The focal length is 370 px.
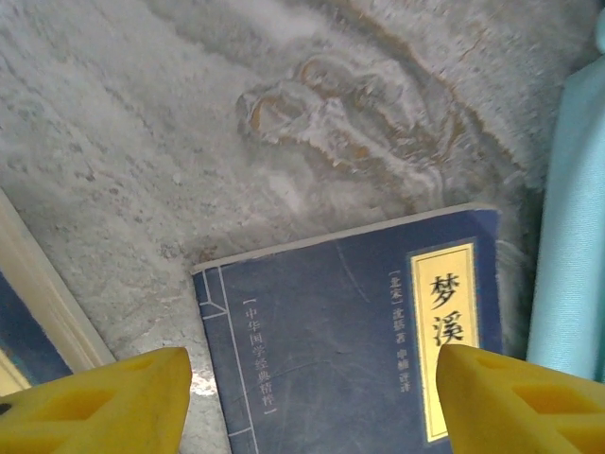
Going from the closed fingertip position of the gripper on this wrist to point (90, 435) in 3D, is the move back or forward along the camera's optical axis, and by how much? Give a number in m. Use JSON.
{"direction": "back", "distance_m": 0.037}

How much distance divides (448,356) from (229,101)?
106 mm

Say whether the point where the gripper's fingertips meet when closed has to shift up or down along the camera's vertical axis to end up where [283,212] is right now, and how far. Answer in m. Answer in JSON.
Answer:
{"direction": "up", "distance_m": 0.040}

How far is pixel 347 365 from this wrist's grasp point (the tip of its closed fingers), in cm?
6.7

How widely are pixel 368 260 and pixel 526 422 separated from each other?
9.3 cm

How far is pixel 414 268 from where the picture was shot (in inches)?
6.08

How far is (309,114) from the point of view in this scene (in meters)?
0.142

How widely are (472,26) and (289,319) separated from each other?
0.148 metres

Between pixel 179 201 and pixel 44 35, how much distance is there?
0.208 ft

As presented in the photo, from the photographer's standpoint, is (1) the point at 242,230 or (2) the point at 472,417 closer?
(2) the point at 472,417

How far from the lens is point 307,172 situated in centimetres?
14.5

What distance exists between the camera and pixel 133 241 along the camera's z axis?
12.7 centimetres

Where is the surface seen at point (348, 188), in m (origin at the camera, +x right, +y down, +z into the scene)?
(0.020, -0.016, 0.152)

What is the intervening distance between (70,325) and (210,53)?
0.343 feet

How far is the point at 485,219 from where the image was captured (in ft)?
0.523

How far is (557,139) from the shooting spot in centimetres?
17.6

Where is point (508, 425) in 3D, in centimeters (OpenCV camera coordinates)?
(3.5, 3.3, 6.2)

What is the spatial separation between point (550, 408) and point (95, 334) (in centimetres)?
13.2

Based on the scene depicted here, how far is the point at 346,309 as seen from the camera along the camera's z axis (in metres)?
0.149

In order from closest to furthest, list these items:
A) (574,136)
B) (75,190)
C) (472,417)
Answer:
1. (472,417)
2. (75,190)
3. (574,136)

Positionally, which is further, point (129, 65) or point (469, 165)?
point (469, 165)

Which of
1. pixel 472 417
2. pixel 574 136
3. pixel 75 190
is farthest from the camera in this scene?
pixel 574 136

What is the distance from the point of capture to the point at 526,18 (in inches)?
6.71

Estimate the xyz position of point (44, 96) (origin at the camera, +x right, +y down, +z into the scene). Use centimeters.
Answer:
(-7.9, -4.0, 11.4)

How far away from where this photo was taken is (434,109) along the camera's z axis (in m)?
0.161

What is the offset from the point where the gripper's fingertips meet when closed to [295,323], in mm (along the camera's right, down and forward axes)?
(-4, 2, 50)
